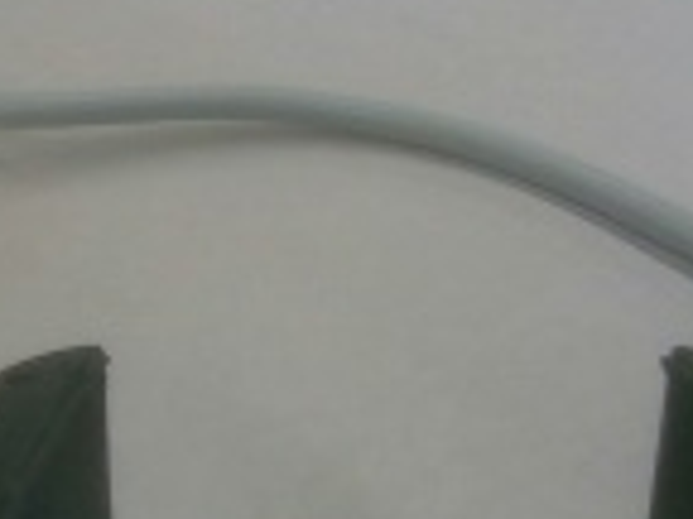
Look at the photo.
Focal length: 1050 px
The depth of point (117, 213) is 20.3 centimeters.
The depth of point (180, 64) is 23.4 centimeters.
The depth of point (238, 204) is 20.4 centimeters.
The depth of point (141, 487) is 16.1 centimeters.
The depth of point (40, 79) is 23.4 centimeters.
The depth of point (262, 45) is 23.8 centimeters.
